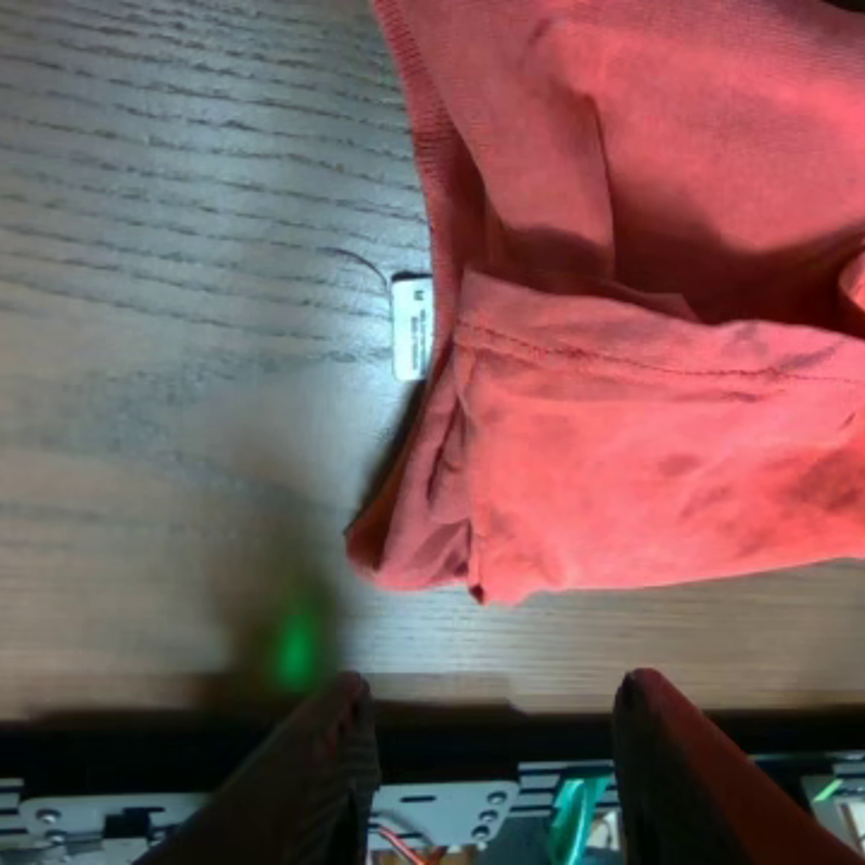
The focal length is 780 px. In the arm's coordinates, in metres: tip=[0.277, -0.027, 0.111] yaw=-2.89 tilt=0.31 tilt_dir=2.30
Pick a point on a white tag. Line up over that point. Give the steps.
White tag: at (412, 287)
Spot straight below the gripper: (419, 238)
Error right in the image ≈ -0.003 m
Error up in the image ≈ -0.014 m
Image right, in the arm's axes = (cos(yaw), sin(yaw)) = (cos(-2.89), sin(-2.89)) = (-0.969, -0.249)
Image up, in the arm's axes = (-sin(yaw), cos(yaw)) = (0.249, -0.969)
Move = error right × image right + error up × image up = -0.003 × (-0.969, -0.249) + (-0.014) × (0.249, -0.969) = (-0.001, 0.014) m
Target = tip + move = (0.277, -0.027) + (-0.001, 0.014) = (0.276, -0.013) m
Length of the move = √((-0.001)² + 0.014²) = 0.014 m
Lined up before moving (within 0.02 m)? 0.014 < 0.02, so yes
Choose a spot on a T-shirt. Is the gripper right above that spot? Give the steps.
T-shirt: at (844, 251)
Spot straight below the gripper: (419, 238)
Error right in the image ≈ 0.102 m
Error up in the image ≈ -0.002 m
Image right, in the arm's axes = (cos(yaw), sin(yaw)) = (cos(-2.89), sin(-2.89)) = (-0.969, -0.249)
Image up, in the arm's axes = (-sin(yaw), cos(yaw)) = (0.249, -0.969)
Move = error right × image right + error up × image up = 0.102 × (-0.969, -0.249) + (-0.002) × (0.249, -0.969) = (-0.099, -0.023) m
Target = tip + move = (0.277, -0.027) + (-0.099, -0.023) = (0.178, -0.050) m
Length of the move = √((-0.099)² + (-0.023)²) = 0.102 m
Lined up (within 0.02 m)? 0.102 ≥ 0.02, so no
